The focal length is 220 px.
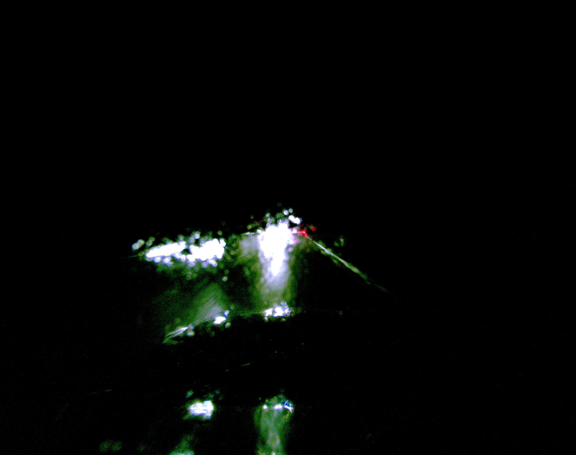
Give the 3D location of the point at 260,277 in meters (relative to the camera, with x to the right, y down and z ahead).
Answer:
(-1.00, 1.60, 6.76)

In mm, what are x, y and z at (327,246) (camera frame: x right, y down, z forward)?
(2524, 1426, 15466)

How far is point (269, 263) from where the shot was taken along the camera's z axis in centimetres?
934

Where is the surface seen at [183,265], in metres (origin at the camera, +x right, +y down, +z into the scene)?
(-3.94, 1.41, 7.84)

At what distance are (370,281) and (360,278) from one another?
1.59 feet

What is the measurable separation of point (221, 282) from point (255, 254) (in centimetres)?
645

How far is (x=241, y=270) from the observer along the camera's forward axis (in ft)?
25.5

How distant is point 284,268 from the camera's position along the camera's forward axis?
8035mm

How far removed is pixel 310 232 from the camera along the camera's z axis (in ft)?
89.8

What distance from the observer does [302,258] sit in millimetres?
10776

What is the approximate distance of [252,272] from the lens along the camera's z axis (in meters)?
7.51

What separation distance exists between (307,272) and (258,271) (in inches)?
66.6

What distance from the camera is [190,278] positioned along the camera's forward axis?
759cm

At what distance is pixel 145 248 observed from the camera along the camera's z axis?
32.3ft

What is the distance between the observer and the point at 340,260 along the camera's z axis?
9.93 m

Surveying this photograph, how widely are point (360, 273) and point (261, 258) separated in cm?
528

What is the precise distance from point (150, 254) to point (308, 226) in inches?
766

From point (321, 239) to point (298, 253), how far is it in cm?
864
